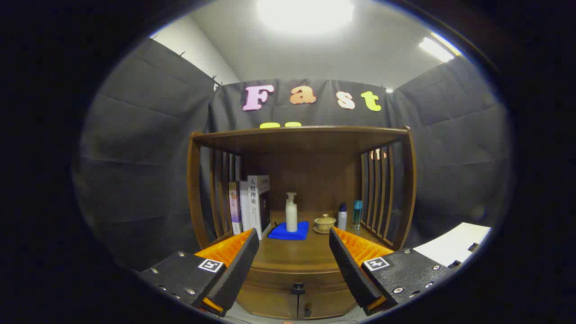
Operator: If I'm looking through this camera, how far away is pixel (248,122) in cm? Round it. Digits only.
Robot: 114
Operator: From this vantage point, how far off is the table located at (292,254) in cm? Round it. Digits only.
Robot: 37
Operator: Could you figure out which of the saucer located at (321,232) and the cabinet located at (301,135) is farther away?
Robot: saucer
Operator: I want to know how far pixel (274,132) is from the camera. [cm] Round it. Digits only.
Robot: 30
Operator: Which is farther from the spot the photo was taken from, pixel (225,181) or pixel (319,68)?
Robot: pixel (319,68)
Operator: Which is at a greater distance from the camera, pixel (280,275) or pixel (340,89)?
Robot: pixel (340,89)
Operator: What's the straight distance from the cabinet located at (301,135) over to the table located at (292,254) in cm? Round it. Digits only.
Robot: 38
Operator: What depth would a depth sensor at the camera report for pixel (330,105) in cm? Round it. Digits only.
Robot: 115
